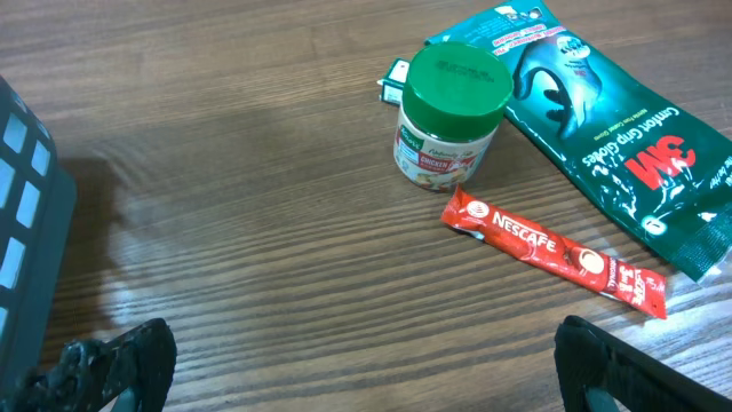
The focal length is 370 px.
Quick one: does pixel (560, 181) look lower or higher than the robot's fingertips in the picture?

Higher

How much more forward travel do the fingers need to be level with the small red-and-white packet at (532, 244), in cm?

14.4 centimetres

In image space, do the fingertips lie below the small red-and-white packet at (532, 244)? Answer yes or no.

Yes

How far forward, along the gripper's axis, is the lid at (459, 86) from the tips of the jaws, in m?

0.162 metres

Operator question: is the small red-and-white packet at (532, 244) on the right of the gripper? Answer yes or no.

Yes

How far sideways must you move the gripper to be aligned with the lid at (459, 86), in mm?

55 millimetres to the right

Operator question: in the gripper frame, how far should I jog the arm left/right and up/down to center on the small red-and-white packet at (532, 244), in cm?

11.2 centimetres to the right, 6.1 centimetres down

